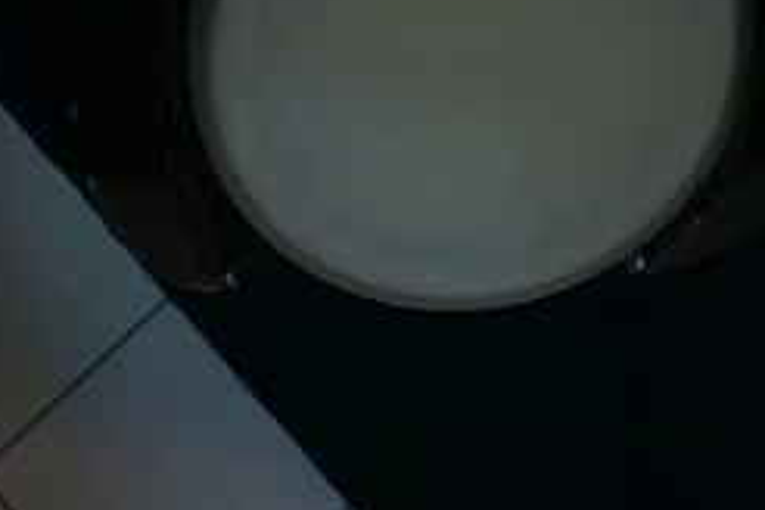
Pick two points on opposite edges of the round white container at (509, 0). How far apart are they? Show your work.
Real size ~ 3.3 cm
Edges: (191, 0), (751, 0)
Apparent size = 751 - 191 = 560 px
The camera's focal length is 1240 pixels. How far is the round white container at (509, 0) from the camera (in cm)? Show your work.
Depth = focal length * real size / apparent size = 1240 * 3.3 / 560 = 7.3 cm
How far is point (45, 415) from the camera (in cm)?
84.0
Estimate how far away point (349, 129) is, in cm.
7.7
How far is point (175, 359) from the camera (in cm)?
81.2
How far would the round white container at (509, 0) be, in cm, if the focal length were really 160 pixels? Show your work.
Depth = focal length * real size / apparent size = 160 * 3.3 / 560 = 0.9 cm
